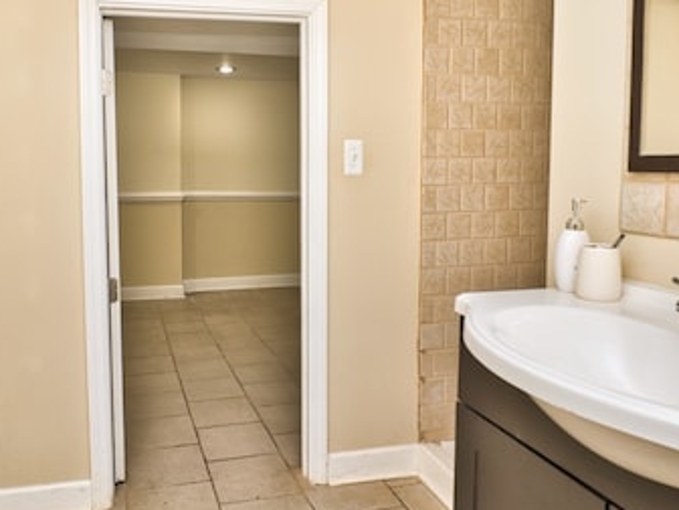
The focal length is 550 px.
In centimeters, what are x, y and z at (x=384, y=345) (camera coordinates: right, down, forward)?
(17, 37, 241)

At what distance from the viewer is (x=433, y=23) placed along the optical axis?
2.26 meters

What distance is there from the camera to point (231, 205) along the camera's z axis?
18.6 ft

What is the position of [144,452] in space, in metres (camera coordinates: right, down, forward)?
(-0.92, 0.90, 2.52)

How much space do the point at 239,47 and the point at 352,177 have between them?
108 inches

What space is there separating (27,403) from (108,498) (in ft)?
1.62

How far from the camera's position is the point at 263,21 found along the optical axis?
6.78ft

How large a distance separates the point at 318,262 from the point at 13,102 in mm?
1290

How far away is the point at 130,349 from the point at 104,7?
269 centimetres

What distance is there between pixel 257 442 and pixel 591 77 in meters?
2.10

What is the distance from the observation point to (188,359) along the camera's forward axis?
3.73 m

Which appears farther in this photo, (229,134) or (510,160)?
(229,134)

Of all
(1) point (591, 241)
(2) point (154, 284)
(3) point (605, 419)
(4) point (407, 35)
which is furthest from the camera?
(2) point (154, 284)

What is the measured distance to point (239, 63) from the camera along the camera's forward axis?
203 inches

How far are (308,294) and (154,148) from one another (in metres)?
3.49

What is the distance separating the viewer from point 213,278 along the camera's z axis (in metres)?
5.72

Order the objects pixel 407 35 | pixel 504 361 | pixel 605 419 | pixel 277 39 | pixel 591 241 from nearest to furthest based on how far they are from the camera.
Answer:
pixel 605 419 → pixel 504 361 → pixel 591 241 → pixel 407 35 → pixel 277 39

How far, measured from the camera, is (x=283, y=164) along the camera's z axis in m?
5.79

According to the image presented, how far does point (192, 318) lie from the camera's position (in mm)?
4688

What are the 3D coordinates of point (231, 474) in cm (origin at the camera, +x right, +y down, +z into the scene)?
(-49, 93, 239)

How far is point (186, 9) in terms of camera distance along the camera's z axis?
6.25 feet

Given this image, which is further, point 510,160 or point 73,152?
point 510,160
